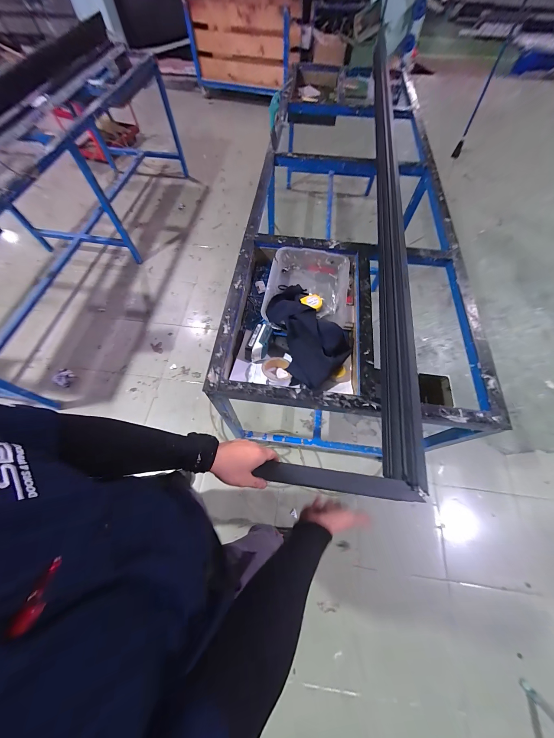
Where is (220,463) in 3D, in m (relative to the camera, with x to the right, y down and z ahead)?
(-0.097, 0.163, 0.433)

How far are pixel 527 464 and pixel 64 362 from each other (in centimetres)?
291.3

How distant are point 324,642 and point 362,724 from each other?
328 millimetres

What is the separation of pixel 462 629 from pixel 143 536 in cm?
152.1

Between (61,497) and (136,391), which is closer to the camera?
(61,497)

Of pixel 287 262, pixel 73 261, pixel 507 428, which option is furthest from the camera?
pixel 73 261

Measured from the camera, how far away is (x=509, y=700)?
39.28 inches

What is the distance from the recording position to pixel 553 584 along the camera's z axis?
1170 millimetres

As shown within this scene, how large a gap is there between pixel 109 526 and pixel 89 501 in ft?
0.101

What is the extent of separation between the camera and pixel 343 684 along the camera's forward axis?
1.009 m

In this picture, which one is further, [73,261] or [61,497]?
[73,261]

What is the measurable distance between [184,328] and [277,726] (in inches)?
80.55

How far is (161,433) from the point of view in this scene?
1.434 feet

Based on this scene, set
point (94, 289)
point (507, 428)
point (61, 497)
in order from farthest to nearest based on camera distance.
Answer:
point (94, 289)
point (507, 428)
point (61, 497)

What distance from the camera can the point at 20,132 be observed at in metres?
1.408

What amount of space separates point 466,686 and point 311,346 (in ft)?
5.006

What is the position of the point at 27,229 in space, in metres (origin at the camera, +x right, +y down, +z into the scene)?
(-1.946, -1.086, 1.964)

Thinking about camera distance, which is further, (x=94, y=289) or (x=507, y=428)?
(x=94, y=289)

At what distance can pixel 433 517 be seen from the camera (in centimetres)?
127.0

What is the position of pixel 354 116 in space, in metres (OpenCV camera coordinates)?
(0.500, -1.624, 1.619)

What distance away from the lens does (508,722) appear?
3.197 feet

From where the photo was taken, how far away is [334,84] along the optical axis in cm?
189.3

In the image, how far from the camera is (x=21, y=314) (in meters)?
1.814
